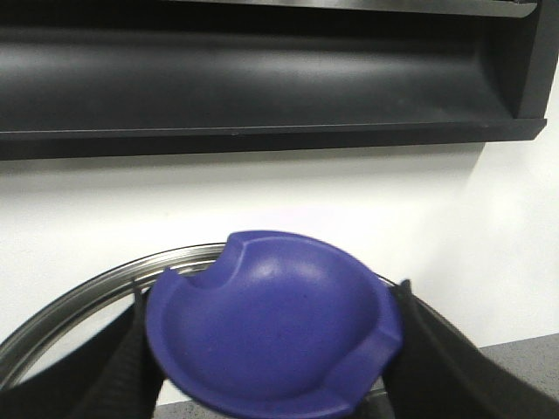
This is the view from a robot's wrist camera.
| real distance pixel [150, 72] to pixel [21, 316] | 26.7 cm |
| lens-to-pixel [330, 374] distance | 9.4 cm |
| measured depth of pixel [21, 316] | 41.8 cm |
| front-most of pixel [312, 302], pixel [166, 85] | pixel [312, 302] |
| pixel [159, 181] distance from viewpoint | 42.0 cm |
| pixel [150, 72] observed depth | 36.0 cm |
